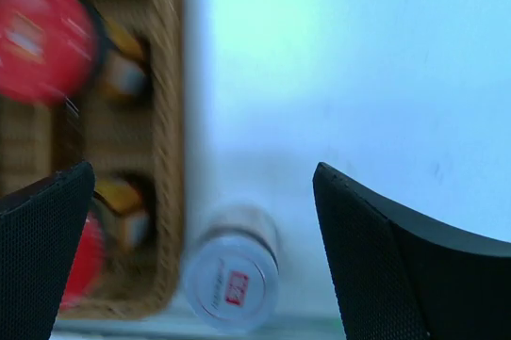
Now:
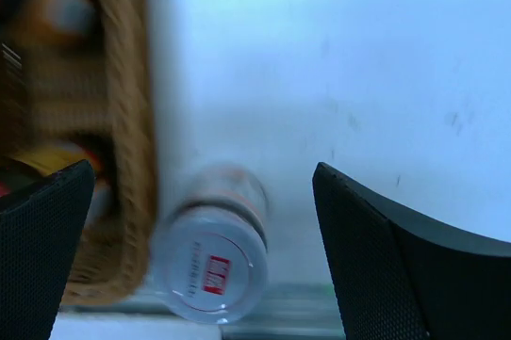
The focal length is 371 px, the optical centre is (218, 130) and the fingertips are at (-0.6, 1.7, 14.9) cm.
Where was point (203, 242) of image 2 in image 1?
[226, 260]
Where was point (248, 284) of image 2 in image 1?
[263, 296]
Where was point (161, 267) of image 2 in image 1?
[191, 281]
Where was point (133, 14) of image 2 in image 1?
[176, 79]
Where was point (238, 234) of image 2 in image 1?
[255, 253]
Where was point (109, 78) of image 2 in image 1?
[155, 127]
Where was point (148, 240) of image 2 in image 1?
[178, 264]
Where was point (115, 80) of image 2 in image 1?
[159, 129]
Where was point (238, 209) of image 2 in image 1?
[254, 235]
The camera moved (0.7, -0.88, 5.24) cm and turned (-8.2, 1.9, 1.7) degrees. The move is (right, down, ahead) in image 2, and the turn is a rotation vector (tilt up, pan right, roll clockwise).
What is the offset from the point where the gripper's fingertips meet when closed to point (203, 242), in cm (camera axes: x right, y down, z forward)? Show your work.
Same point in image 1: (226, 260)
Lens distortion: small
With the camera's turn undone = (226, 260) rotated by (8.2, -1.9, -1.7) degrees = (217, 203)
Disparity in y = 203 - 242 = -39 px
Pixels from centre = 203 - 130 = 73 px
Depth = (focal length * move down - pixels from centre * move ahead) / disparity = (371 * (-0.88) - 73 * 5.24) / (-39) = (-326.48 - 382.52) / (-39) = -709 / (-39) = 18.2 cm
Right of the camera = (x - centre x) * depth / focal length = (203 - 218) * 18.2 / 371 = -0.7 cm
Down from the camera = (y - centre y) * depth / focal length = (242 - 130) * 18.2 / 371 = 5.5 cm
Offset = (right, down, depth) - fingertips = (-0.7, 5.5, 18.2) - (-0.6, 1.7, 14.9) = (-0.1, 3.8, 3.3) cm
Between the fingers? no
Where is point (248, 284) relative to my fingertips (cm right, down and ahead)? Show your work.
Same point in image 1: (263, 296)
Lens distortion: small
With the camera's turn undone = (263, 296) rotated by (8.2, -1.9, -1.7) degrees = (252, 234)
Disparity in y = 234 - 284 = -50 px
Pixels from centre = 234 - 130 = 104 px
Depth = (focal length * move down - pixels from centre * move ahead) / disparity = (371 * (-0.88) - 104 * 5.24) / (-50) = (-326.48 - 544.96) / (-50) = -871.44 / (-50) = 17.4 cm
Right of the camera = (x - centre x) * depth / focal length = (248 - 218) * 17.4 / 371 = 1.4 cm
Down from the camera = (y - centre y) * depth / focal length = (284 - 130) * 17.4 / 371 = 7.2 cm
Offset = (right, down, depth) - fingertips = (1.4, 7.2, 17.4) - (-0.6, 1.7, 14.9) = (2.0, 5.5, 2.5) cm
Between the fingers? no
